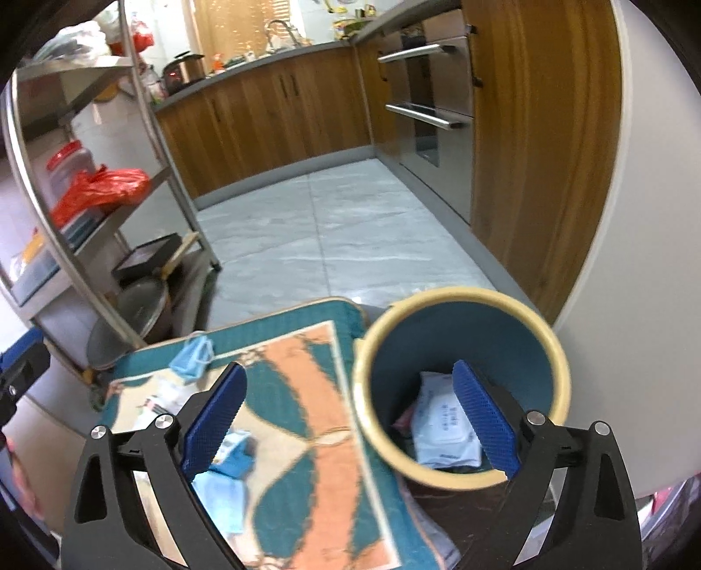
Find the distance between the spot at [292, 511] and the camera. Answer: About 21.2 cm from the camera.
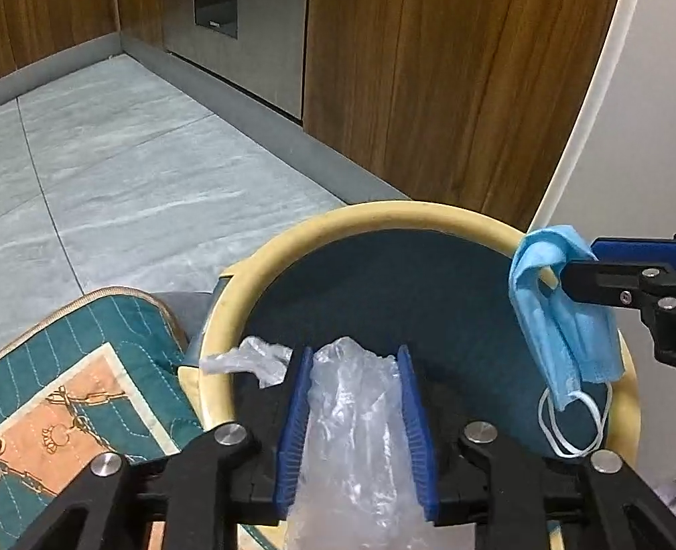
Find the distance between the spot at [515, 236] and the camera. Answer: About 28.1 cm from the camera.
